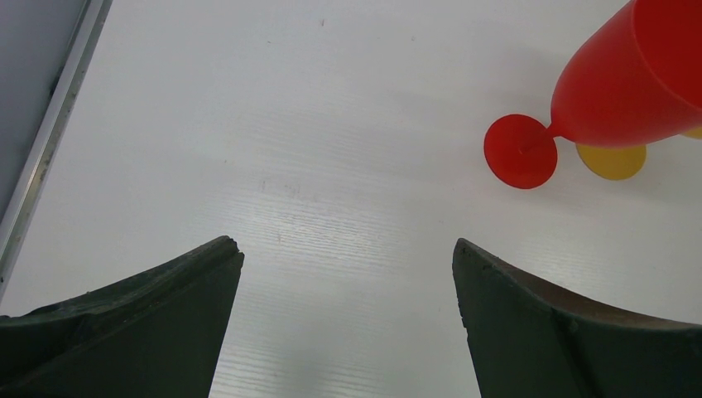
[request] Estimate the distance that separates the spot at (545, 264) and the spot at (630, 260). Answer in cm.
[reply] 8.6
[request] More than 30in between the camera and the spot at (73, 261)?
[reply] No.
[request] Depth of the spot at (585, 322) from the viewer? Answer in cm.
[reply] 6.4
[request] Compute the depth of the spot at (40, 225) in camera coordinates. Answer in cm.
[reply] 29.5
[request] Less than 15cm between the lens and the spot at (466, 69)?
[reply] No.
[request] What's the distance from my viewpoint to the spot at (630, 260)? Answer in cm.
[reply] 33.6
